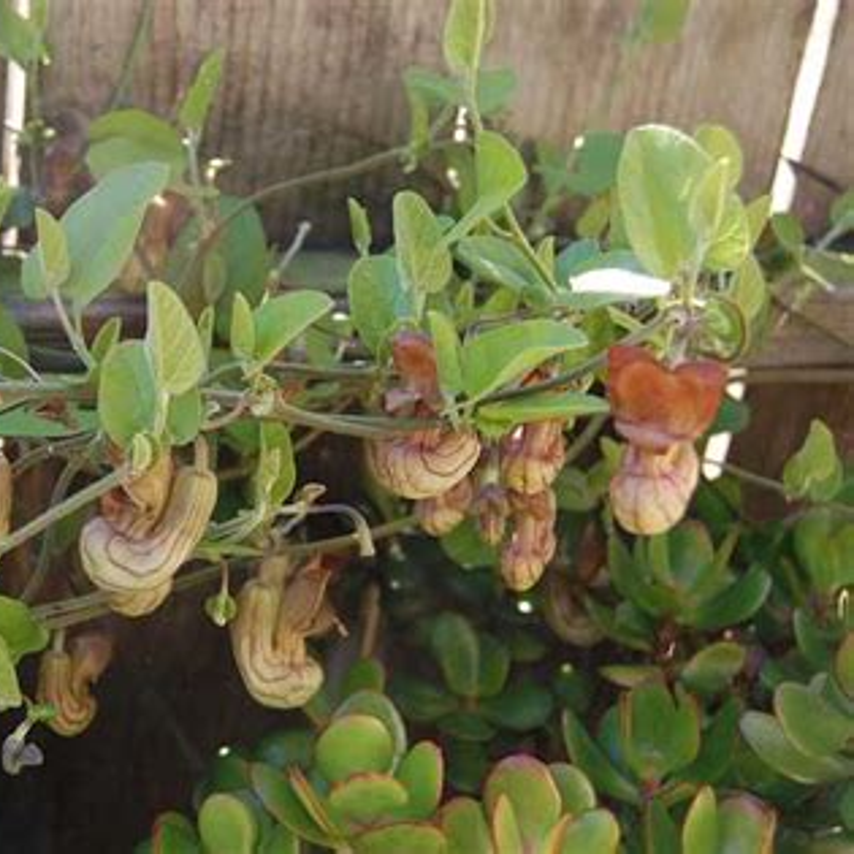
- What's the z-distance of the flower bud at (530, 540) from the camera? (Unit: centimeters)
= 64.8
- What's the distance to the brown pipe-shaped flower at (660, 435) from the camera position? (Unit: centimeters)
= 57.9
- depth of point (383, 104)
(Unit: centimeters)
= 76.7
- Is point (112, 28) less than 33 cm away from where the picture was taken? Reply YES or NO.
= NO
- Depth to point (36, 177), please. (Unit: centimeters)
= 73.3
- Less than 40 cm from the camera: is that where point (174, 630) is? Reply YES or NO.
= NO
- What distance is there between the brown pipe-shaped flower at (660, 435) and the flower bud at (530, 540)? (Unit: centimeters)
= 7.4
